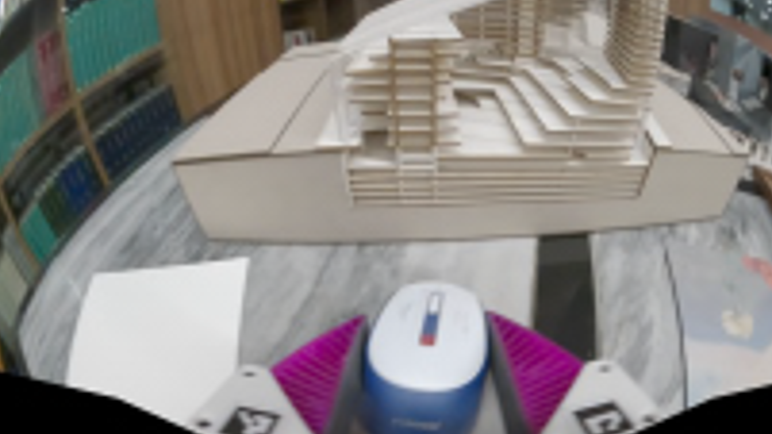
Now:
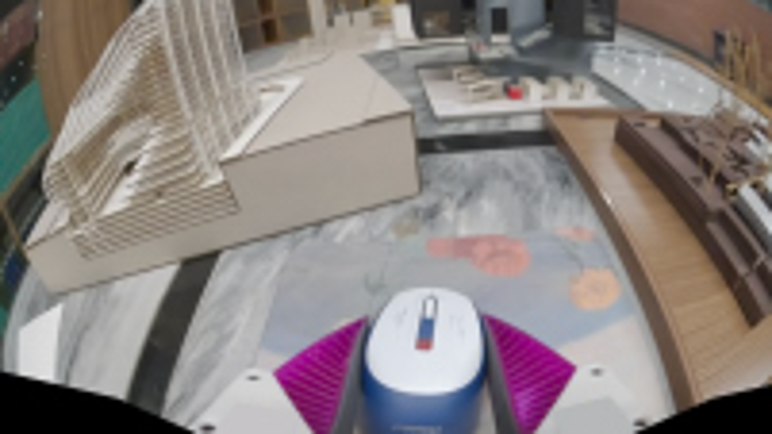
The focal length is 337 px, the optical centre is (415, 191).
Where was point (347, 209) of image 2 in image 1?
[690, 217]
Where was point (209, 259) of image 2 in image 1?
[576, 240]
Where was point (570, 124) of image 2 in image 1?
[769, 184]
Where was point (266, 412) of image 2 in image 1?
on the gripper
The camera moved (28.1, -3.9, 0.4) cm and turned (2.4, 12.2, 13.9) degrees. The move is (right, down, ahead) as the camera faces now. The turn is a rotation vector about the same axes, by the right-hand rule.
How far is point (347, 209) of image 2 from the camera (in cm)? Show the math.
Same point in image 1: (690, 217)
Lens distortion: too large to triangulate
Depth by eye ≈ 30.2 cm
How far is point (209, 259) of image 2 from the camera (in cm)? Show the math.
Same point in image 1: (576, 240)
Lens distortion: too large to triangulate
Depth by eye ≈ 27.1 cm
